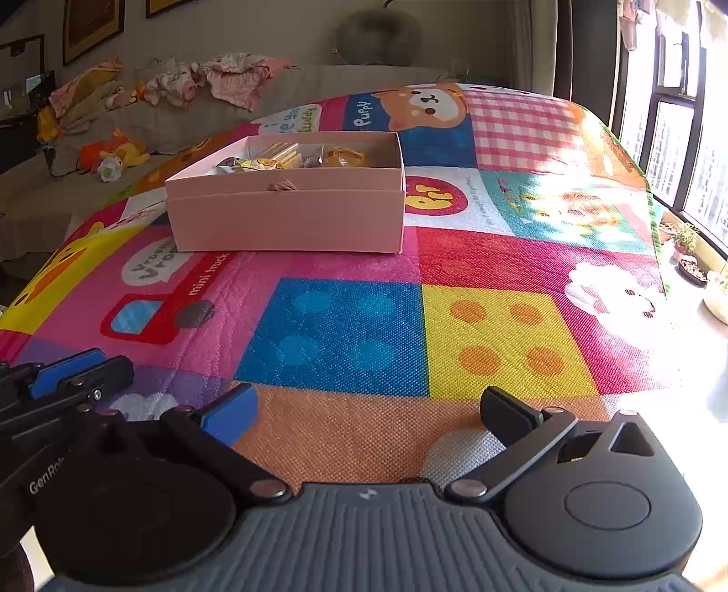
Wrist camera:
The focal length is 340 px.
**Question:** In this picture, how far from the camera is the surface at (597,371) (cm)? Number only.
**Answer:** 17.6

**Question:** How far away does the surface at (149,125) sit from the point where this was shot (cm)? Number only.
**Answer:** 129.4

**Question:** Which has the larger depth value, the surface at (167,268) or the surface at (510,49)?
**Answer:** surface at (510,49)

